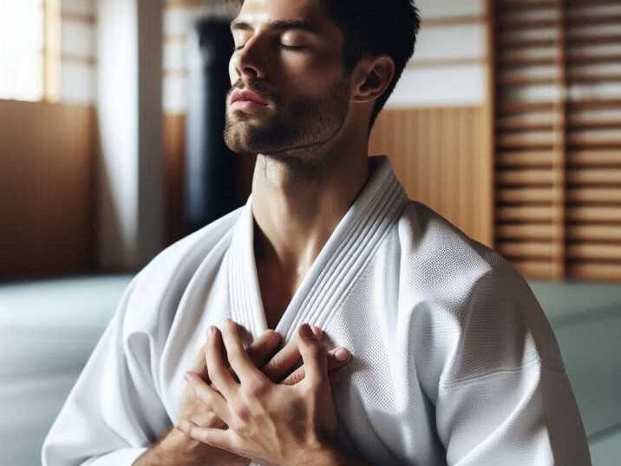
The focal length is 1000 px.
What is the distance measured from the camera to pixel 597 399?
4.61 meters

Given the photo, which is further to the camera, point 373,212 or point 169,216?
point 169,216

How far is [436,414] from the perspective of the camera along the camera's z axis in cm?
130

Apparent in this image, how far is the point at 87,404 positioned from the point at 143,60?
996 cm

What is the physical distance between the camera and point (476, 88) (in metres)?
10.6

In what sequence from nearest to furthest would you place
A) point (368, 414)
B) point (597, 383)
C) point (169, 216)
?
point (368, 414)
point (597, 383)
point (169, 216)

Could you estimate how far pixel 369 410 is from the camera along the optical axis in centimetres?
129

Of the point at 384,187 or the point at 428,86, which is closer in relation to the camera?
the point at 384,187

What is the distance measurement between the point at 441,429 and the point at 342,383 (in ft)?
0.47

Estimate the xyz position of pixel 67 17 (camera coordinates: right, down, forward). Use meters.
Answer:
(-2.65, -2.34, 10.88)

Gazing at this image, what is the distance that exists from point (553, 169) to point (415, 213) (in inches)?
364

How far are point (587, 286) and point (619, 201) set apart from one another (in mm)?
1197

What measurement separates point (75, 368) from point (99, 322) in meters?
1.68

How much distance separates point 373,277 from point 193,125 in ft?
32.2

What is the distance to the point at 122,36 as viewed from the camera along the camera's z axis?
439 inches

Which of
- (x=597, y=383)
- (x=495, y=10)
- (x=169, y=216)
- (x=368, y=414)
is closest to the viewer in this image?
(x=368, y=414)

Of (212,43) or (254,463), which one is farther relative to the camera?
(212,43)

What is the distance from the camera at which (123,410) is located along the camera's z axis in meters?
1.52

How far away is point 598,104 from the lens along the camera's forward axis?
1005 cm

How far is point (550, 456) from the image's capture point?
49.6 inches

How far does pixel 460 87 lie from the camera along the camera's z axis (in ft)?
34.8

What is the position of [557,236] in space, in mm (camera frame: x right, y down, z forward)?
(2552, 36, 10328)

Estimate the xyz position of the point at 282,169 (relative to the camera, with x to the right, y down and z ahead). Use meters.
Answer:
(-0.04, -0.09, 1.40)
